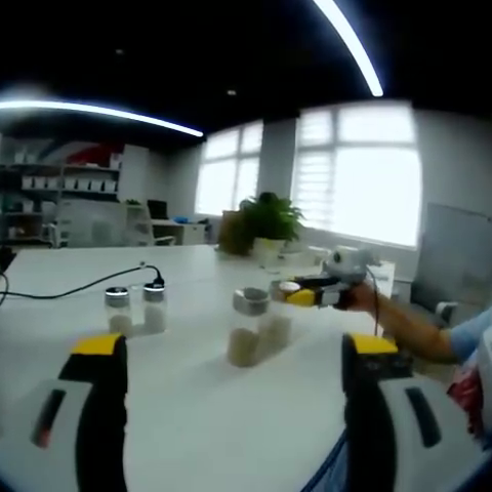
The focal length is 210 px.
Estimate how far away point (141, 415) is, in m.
0.172
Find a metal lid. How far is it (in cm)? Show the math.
Pixel: (248, 301)
Endpoints: (233, 301), (268, 301)
Size in pixels = 268 - 233 = 35 px
Real size: about 5.0 cm
Depth = focal length * real size / size in pixels = 210 * 5.0 / 35 = 30.0 cm
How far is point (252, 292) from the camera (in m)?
0.321
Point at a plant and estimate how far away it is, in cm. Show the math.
Pixel: (272, 217)
Endpoints: (242, 218), (302, 215)
Size in pixels = sqrt((302 - 242)^2 + (218 - 215)^2) = 60 px
Real size: about 32.1 cm
Depth = focal length * real size / size in pixels = 210 * 32.1 / 60 = 112.3 cm
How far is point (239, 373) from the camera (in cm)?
28.7
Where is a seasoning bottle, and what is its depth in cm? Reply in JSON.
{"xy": [117, 296], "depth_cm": 30.8}
